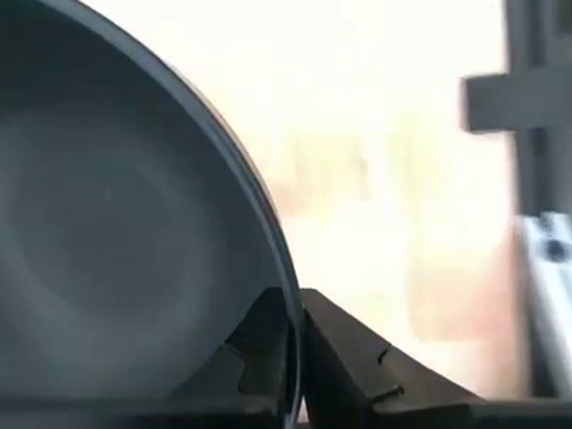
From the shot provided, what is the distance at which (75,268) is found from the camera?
0.446 ft

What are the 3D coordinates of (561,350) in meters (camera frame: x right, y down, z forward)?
(0.119, 0.059, 0.205)

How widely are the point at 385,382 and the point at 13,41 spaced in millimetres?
108

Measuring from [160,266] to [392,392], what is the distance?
0.297 feet

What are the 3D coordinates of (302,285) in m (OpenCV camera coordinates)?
(0.008, 0.039, 0.249)

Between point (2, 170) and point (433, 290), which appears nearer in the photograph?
point (2, 170)

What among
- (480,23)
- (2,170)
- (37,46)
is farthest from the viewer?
(480,23)

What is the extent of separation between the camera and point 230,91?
22.9 cm

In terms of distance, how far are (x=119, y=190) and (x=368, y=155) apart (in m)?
0.134

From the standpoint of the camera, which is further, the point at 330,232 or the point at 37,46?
the point at 330,232

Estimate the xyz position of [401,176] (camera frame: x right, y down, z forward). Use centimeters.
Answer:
(5.6, -1.8, 22.9)

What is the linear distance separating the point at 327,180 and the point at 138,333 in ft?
0.421

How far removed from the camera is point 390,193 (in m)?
0.232

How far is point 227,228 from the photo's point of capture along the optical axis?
4.87 inches

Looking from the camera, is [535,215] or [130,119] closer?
[130,119]

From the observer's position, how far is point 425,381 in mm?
64

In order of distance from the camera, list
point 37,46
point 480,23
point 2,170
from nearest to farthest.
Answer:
point 37,46 < point 2,170 < point 480,23

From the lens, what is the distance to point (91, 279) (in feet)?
0.449

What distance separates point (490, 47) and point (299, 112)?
0.291 feet

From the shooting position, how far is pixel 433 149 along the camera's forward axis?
22.4 centimetres

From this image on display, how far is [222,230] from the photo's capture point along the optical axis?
125 millimetres

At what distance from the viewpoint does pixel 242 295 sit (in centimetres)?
12.5

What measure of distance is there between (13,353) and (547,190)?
0.229 meters
